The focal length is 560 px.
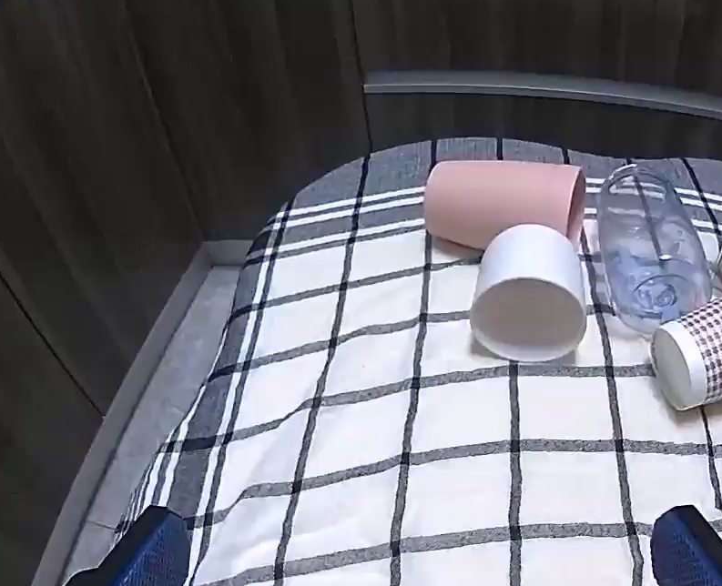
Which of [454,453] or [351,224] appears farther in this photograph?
[351,224]

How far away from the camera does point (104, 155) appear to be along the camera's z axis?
32.91 inches

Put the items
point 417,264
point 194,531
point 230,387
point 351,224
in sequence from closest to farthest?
point 194,531, point 230,387, point 417,264, point 351,224

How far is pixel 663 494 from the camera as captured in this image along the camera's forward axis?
25.7 centimetres

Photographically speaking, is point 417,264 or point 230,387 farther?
point 417,264

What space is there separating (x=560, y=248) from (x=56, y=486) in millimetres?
795

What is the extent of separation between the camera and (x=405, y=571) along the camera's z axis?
0.252 metres

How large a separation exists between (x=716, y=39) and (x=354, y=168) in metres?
0.578

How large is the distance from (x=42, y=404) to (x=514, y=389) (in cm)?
70.0

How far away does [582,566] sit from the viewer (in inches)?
9.37

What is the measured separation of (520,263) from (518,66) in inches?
22.76

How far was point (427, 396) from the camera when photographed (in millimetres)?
329

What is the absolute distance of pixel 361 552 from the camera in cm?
26.3

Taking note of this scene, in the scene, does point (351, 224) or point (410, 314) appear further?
point (351, 224)

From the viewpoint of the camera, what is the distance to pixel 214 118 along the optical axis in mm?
956

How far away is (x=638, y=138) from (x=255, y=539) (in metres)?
0.802

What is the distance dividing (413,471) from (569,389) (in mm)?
108

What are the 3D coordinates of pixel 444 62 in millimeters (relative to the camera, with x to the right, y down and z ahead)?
(119, -352, 793)

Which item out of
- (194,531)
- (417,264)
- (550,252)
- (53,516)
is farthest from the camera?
(53,516)

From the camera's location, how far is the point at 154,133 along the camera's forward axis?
3.148 feet

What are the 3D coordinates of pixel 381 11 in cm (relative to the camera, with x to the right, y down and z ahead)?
(2.2, -41.8, 75.7)

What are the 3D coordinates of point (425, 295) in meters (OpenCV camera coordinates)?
(0.045, 0.001, 0.393)

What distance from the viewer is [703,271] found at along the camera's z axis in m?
0.313
